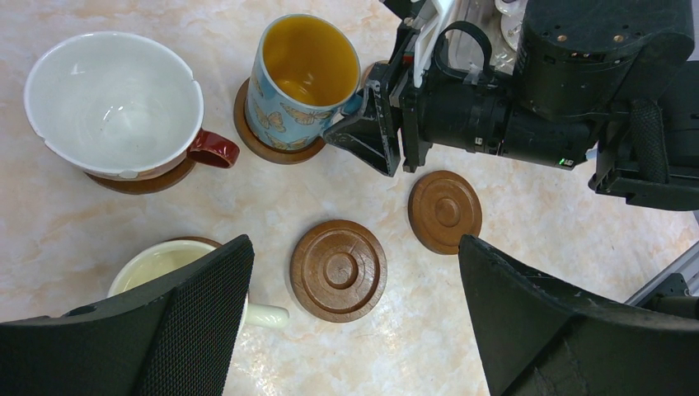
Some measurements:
Work out which of the surface at (607, 370) and the surface at (425, 222) is closer to the camera.
(A) the surface at (607, 370) (B) the surface at (425, 222)
A
Given the surface at (122, 231) and the surface at (645, 121), return the one closer to the camera.
(A) the surface at (122, 231) (B) the surface at (645, 121)
B
The surface at (259, 88) is how far from the camera?
(A) 82.0 cm (B) 58.1 cm (C) 41.2 cm (D) 29.2 cm
D
